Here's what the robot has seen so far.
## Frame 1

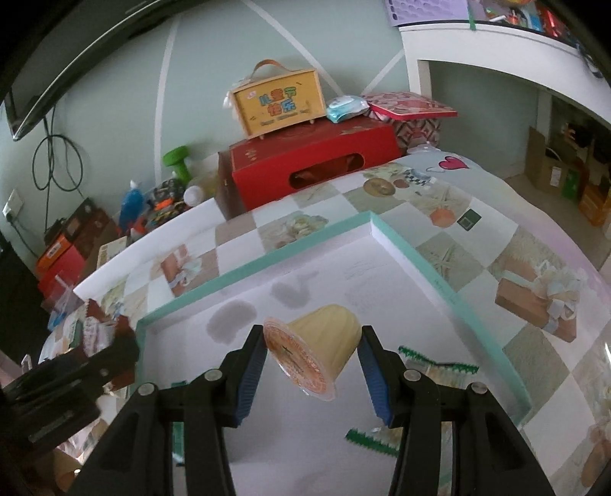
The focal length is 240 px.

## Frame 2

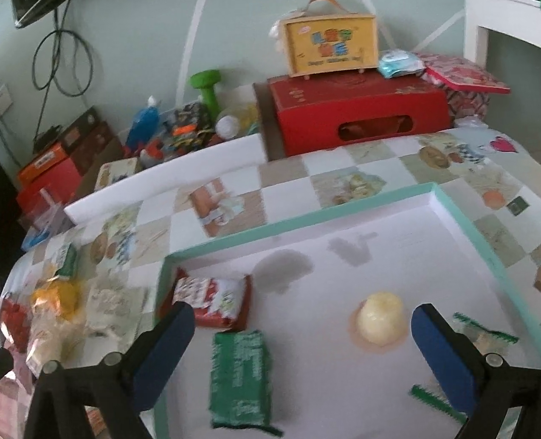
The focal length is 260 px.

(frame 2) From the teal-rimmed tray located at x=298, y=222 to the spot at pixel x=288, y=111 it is 23.6 cm.
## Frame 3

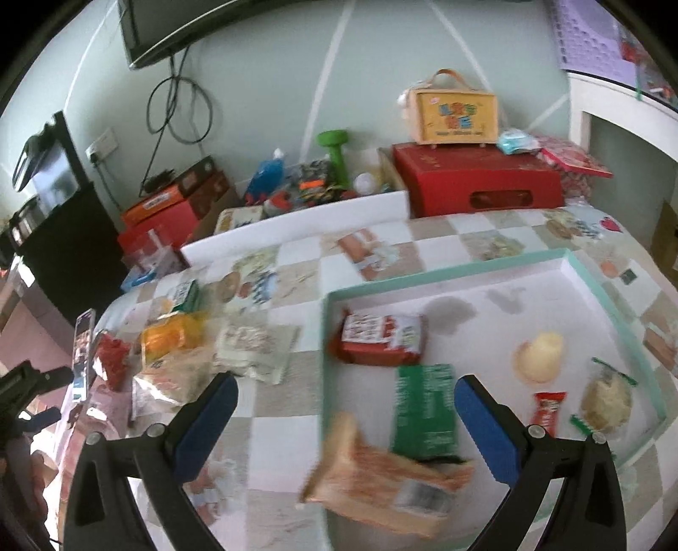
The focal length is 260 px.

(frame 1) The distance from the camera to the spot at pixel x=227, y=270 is 26.9 cm.
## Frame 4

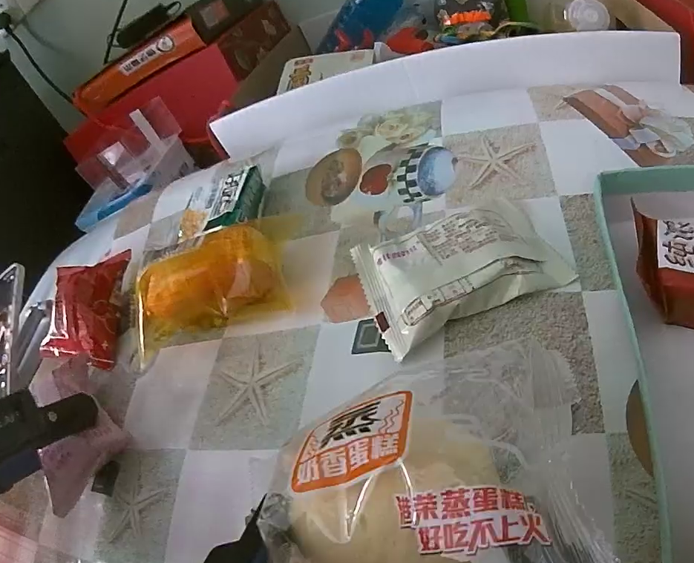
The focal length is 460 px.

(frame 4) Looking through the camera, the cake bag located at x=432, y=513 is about 7.2 cm away.
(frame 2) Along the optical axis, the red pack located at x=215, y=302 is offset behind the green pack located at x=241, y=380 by 5.0 cm.
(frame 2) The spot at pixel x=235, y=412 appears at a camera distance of 13.7 cm.
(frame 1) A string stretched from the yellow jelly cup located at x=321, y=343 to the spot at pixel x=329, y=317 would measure 1.7 cm.
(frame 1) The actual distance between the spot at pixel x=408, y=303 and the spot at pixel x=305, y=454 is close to 14.5 cm.
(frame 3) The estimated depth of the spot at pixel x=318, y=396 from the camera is 21.3 cm.
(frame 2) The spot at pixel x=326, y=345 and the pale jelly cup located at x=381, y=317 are 5.3 cm apart.
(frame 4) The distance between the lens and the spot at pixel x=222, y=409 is 21.2 cm.
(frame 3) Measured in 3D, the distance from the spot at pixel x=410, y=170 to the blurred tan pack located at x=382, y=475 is 47.9 cm.
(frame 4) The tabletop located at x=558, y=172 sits 23.1 cm from the camera.
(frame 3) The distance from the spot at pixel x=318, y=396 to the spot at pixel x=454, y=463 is 12.5 cm.
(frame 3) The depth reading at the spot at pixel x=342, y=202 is 37.5 cm.
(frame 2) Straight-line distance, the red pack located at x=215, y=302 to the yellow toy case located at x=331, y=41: 52.8 cm.
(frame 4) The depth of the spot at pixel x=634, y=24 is 34.4 cm.
